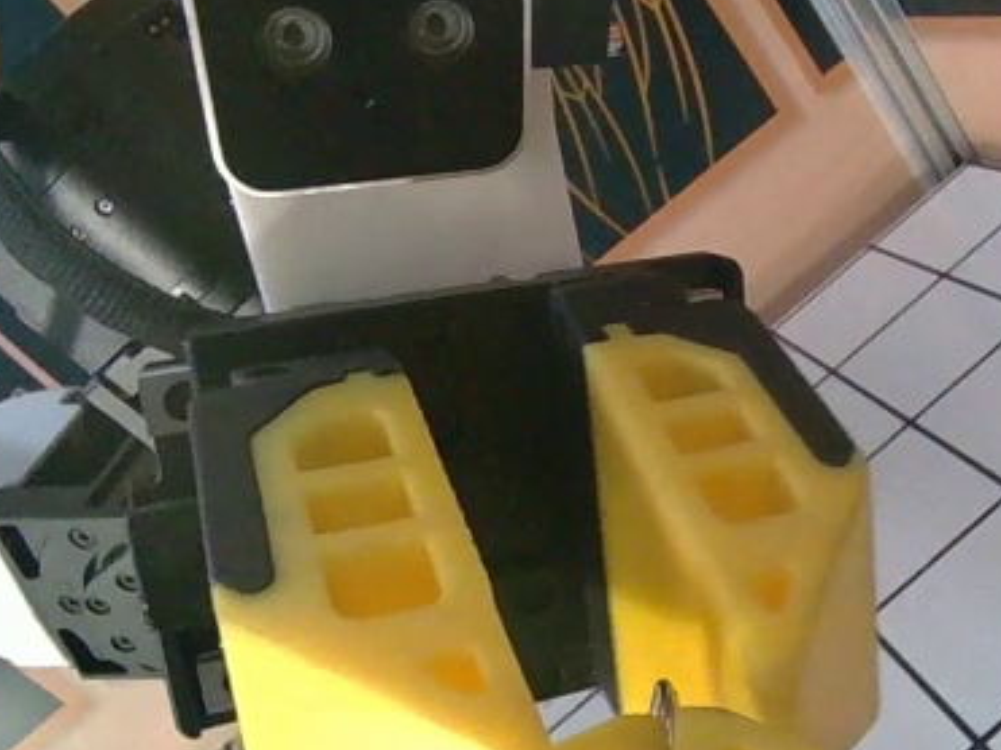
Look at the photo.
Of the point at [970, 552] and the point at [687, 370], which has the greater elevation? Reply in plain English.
Of the point at [970, 552] and the point at [687, 370], the point at [687, 370] is higher.
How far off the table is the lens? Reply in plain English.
The camera is 37.1 cm above the table.
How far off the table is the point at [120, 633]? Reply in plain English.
Measured up from the table, the point at [120, 633] is at 29.2 cm.
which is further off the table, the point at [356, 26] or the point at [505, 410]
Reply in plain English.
Of the point at [356, 26] and the point at [505, 410], the point at [356, 26] is higher.
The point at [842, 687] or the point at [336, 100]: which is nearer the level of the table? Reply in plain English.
Of the point at [842, 687] and the point at [336, 100], the point at [842, 687] is lower.
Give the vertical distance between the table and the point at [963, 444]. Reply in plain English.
Measured up from the table, the point at [963, 444] is at 0.0 cm.
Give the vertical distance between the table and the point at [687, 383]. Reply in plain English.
Measured up from the table, the point at [687, 383] is at 30.7 cm.
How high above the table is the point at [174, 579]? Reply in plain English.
Measured up from the table, the point at [174, 579] is at 32.4 cm.
